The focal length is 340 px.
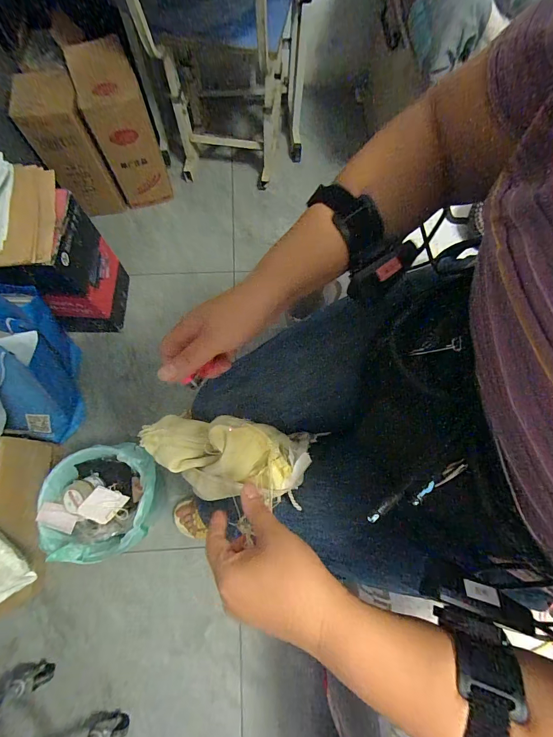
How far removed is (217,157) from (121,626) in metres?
1.48

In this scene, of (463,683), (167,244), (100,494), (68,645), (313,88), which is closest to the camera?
(463,683)

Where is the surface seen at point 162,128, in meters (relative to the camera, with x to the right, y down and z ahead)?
(-0.388, -0.816, 1.143)

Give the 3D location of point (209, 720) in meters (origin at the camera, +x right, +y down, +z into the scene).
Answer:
(-0.152, 0.801, 0.764)

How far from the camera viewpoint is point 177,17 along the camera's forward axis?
88.4 cm

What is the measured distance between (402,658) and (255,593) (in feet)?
0.33

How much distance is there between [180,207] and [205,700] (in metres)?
1.43

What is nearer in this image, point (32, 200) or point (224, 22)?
point (32, 200)

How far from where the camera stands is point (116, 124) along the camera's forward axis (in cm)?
95.7

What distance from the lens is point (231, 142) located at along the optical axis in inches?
44.67

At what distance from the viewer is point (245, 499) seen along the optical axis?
0.30 meters

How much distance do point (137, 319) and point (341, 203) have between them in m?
0.95

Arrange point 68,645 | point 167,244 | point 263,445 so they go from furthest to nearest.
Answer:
1. point 167,244
2. point 68,645
3. point 263,445

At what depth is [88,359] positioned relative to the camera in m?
0.98

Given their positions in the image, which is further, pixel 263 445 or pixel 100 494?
pixel 100 494

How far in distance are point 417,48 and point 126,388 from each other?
4.030ft

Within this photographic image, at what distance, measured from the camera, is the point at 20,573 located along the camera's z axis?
0.63 meters

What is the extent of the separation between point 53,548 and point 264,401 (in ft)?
1.88

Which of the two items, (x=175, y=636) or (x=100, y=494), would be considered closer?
(x=100, y=494)

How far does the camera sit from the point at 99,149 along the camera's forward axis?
1.00 m

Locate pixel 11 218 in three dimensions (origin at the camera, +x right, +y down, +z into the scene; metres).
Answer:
(-0.559, -0.317, 0.711)

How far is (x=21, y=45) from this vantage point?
34.90 inches

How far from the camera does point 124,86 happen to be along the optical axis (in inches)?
37.84
